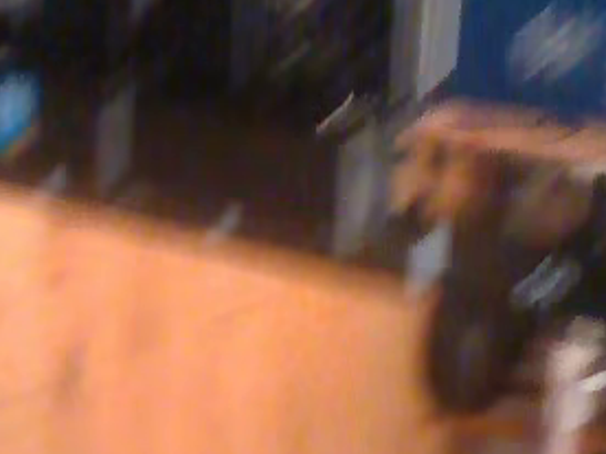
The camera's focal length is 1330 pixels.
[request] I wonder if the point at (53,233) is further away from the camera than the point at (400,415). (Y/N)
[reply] N
